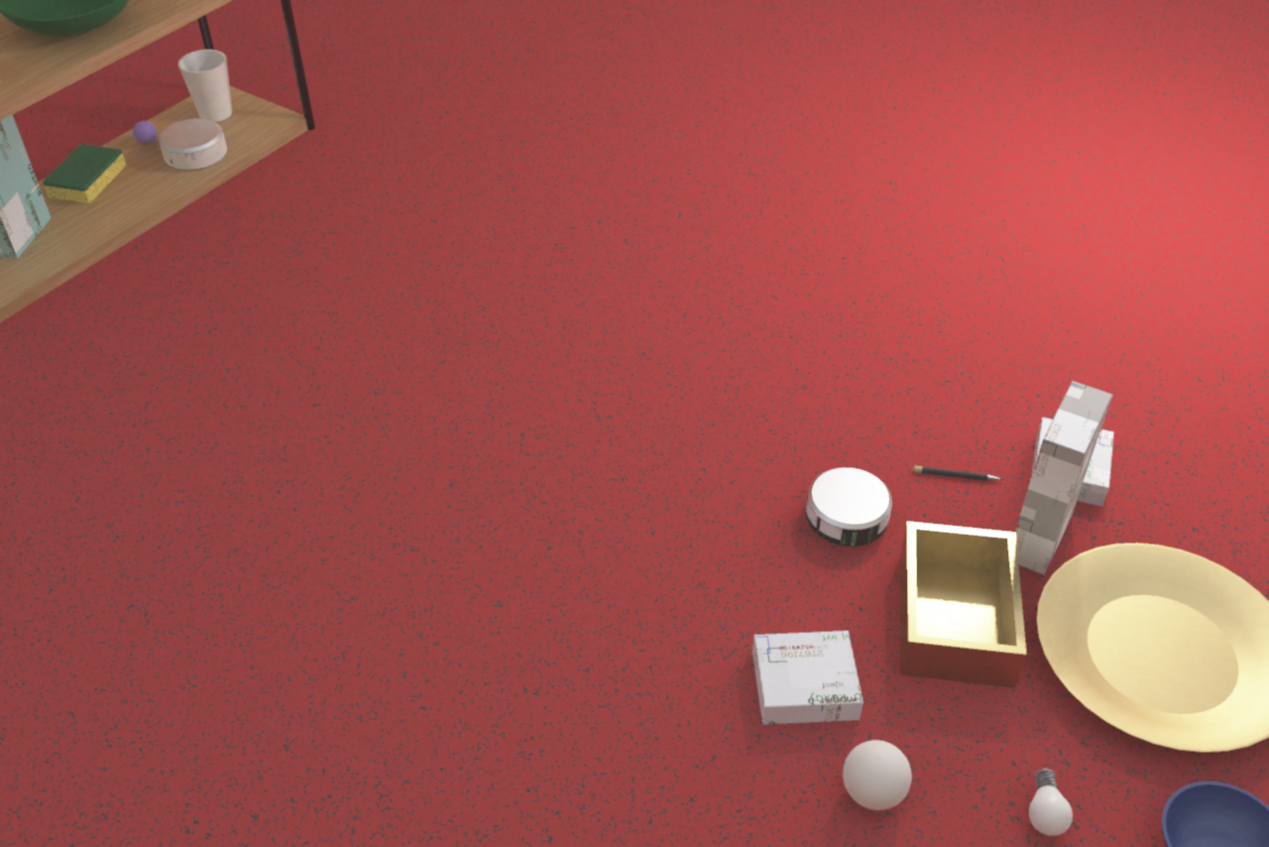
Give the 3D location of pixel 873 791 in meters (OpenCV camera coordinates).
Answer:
(0.197, 0.303, 1.076)

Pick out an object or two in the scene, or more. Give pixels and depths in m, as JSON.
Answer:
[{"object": "can", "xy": [848, 507], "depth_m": 1.313}, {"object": "box", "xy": [806, 677], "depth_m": 1.173}]

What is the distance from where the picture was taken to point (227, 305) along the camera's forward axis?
1.60 metres

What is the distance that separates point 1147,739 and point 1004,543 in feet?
0.73

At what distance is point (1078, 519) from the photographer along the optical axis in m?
1.35

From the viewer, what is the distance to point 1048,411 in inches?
57.63

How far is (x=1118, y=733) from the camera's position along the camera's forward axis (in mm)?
1163

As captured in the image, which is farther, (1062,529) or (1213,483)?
(1213,483)

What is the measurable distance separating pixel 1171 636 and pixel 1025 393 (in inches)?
13.74

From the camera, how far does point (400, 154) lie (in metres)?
1.85

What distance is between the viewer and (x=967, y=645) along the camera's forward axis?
3.838 ft

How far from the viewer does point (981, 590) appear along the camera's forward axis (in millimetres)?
1276

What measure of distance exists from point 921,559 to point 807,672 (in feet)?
0.65

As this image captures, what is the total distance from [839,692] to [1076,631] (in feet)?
0.82

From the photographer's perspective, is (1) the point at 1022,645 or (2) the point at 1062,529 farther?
(2) the point at 1062,529

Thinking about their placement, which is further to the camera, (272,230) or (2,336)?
(272,230)

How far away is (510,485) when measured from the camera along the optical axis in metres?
1.38

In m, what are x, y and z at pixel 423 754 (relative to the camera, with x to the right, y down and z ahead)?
(-0.185, 0.291, 1.151)
